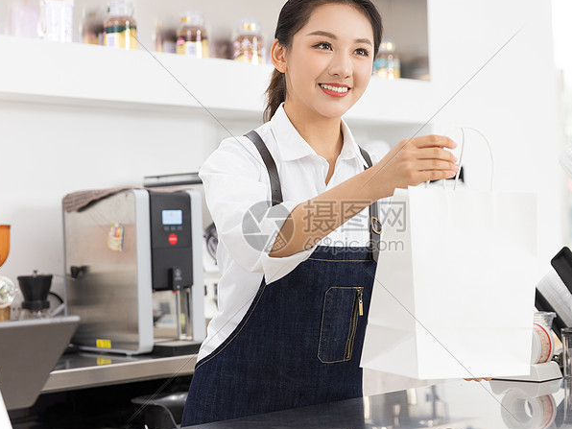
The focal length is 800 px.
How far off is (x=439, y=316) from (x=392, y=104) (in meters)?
2.12

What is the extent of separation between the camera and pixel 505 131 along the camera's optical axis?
140 inches

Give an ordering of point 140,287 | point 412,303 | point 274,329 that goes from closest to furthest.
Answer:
1. point 412,303
2. point 274,329
3. point 140,287

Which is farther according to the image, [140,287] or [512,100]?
[512,100]

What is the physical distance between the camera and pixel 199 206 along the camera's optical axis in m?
2.61

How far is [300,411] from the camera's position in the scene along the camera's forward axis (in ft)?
4.15

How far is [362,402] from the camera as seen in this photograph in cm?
133

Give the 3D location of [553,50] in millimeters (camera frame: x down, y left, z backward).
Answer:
(-788, -1283, -3806)

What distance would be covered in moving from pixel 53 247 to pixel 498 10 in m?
2.16

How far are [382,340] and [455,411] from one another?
0.18 meters

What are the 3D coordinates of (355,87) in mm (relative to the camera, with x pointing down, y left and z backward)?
(-221, -121, -1396)

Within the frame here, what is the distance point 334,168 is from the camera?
153 cm

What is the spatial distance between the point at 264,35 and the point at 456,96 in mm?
871

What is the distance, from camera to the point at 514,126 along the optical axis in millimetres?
3600

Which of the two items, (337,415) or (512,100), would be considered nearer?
(337,415)

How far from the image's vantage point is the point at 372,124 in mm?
3235

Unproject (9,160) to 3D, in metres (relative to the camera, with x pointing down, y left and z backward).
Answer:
(-0.18, 0.91, -2.70)

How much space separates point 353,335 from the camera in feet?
4.81

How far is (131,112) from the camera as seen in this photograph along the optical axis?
2922 millimetres

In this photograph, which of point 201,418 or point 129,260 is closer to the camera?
point 201,418

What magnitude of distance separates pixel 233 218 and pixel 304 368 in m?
0.36

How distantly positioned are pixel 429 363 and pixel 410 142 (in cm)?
31

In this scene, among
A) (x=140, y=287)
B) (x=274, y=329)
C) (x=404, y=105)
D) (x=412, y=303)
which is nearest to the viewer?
(x=412, y=303)
